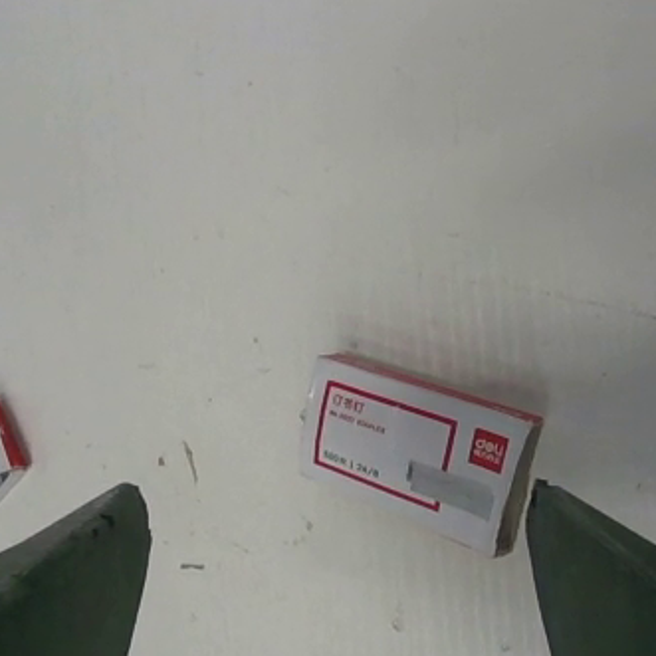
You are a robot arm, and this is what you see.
How far sideways must you move the gripper to be aligned with the box @ (437,452)? Just about 3 cm right.
How far does the hand need to go straight ahead to be even with the box @ (437,452)? About 4 cm along the axis.
